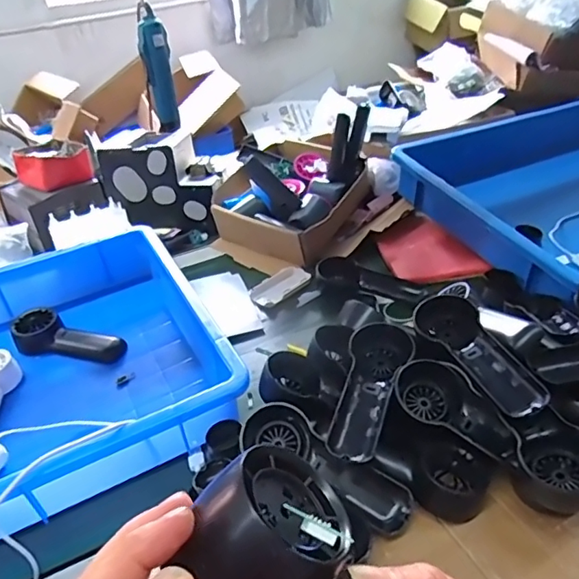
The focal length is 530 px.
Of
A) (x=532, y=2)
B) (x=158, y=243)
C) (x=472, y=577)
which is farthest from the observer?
(x=532, y=2)

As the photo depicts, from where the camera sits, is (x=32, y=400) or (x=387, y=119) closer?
(x=32, y=400)

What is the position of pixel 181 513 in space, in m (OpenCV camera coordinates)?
(-0.039, 0.082, 0.193)

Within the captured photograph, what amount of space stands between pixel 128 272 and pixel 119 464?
34.0 cm

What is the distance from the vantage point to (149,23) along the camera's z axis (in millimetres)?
911

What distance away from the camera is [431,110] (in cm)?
110.0

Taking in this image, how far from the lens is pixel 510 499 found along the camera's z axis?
0.445 meters

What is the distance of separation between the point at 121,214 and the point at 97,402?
31.7 cm

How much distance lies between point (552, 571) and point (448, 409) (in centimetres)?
14.1

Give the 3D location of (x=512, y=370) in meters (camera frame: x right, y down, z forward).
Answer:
(0.192, 0.070, 0.456)

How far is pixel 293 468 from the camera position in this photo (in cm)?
23.6

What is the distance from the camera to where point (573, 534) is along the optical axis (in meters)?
0.416

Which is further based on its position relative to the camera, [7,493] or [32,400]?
[32,400]

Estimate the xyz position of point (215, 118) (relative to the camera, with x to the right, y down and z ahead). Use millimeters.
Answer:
(-380, -873, 2698)

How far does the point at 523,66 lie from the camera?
1.056 m

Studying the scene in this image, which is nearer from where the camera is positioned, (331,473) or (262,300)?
(331,473)

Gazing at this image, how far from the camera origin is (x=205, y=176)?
2.940 ft

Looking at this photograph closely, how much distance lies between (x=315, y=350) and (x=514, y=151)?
84.3cm

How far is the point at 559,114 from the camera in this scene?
106.3 centimetres

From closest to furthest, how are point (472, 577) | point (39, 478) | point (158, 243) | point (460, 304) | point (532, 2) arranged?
point (472, 577)
point (39, 478)
point (460, 304)
point (158, 243)
point (532, 2)

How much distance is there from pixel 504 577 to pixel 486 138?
966 millimetres

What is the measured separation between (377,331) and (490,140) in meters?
0.797

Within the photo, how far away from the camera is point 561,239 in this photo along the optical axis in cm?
75.5
